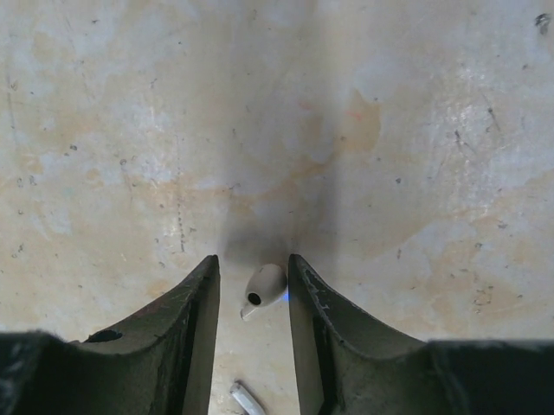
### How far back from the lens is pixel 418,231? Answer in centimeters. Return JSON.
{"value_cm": 13.8}

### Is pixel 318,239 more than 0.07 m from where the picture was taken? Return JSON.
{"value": true}

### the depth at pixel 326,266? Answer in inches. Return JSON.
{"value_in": 5.9}

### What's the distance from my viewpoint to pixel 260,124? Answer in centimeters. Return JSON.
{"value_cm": 13.3}

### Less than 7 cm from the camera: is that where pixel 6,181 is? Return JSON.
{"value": false}

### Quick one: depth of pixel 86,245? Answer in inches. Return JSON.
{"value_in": 6.6}

